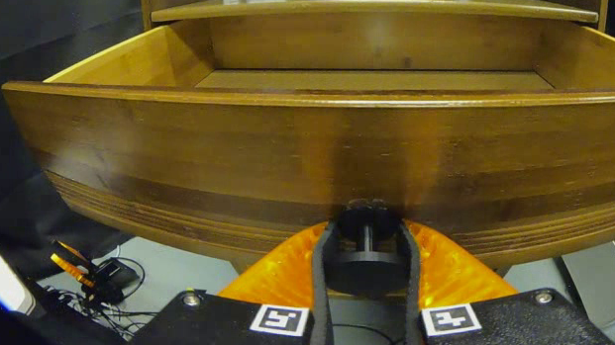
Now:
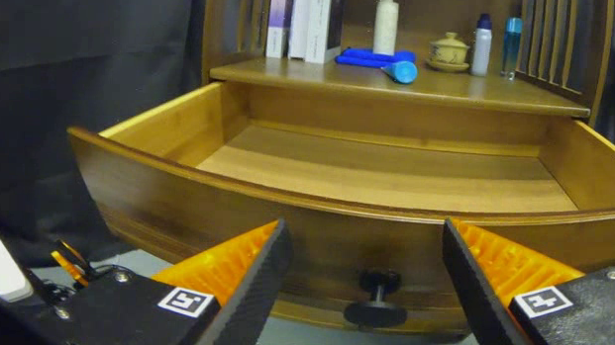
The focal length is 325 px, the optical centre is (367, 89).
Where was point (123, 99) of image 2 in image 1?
hidden
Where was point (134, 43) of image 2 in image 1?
[96, 18]
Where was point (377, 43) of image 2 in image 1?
out of view
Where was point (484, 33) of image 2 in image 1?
out of view
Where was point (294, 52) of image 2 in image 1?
out of view
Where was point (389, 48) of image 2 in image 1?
out of view
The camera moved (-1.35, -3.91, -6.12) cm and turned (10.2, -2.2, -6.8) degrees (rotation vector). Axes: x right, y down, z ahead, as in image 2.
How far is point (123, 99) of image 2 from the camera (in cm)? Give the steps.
Match in image 1: hidden, so can't triangulate
Estimated depth: about 78.8 cm
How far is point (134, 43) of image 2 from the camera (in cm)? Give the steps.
Match in image 1: (96, 18)
Lens distortion: too large to triangulate
Estimated depth: about 79.3 cm
